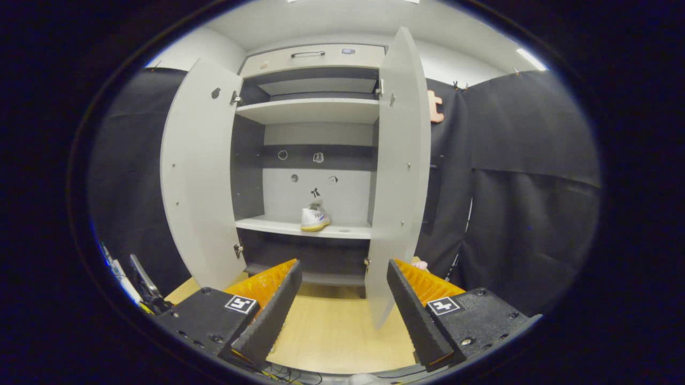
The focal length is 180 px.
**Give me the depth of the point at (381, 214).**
39.4 centimetres

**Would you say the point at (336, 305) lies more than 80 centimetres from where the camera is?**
no

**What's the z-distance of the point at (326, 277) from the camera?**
54.3 centimetres

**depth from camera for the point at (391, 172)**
33.2 centimetres

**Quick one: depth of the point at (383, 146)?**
39.8 centimetres

